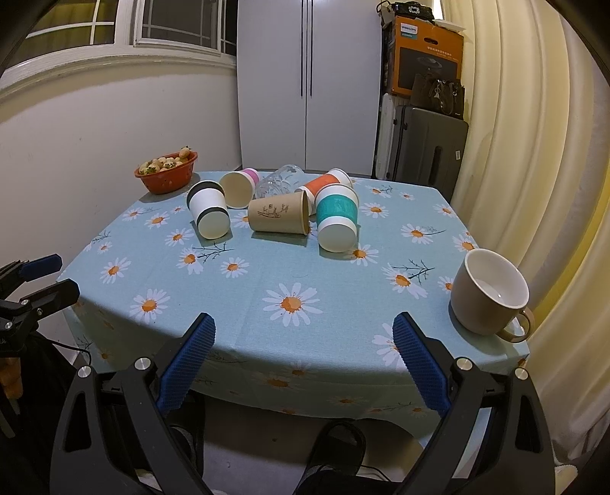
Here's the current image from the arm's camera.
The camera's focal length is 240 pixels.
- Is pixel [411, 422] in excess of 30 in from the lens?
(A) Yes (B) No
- B
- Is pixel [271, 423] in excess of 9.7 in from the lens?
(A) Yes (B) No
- A
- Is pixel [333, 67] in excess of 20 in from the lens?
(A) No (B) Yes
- B
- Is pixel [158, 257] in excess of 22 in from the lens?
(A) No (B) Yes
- A
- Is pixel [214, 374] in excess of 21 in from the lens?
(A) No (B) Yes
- A
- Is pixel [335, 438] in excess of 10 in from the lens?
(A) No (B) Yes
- B
